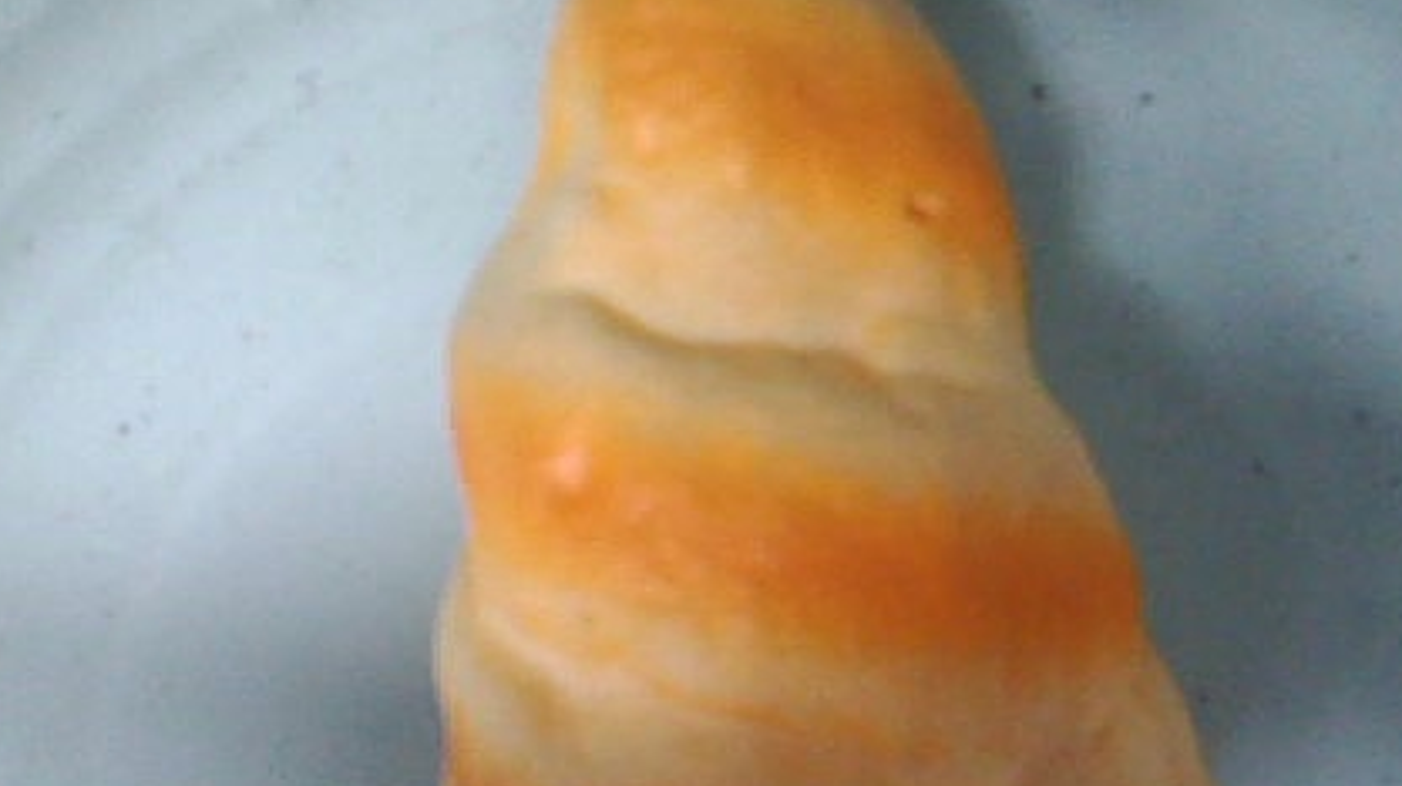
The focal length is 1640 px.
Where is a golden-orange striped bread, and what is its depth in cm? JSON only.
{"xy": [795, 666], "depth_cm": 10.5}
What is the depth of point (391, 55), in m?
0.127
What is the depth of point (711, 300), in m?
0.109
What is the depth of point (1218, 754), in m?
0.159
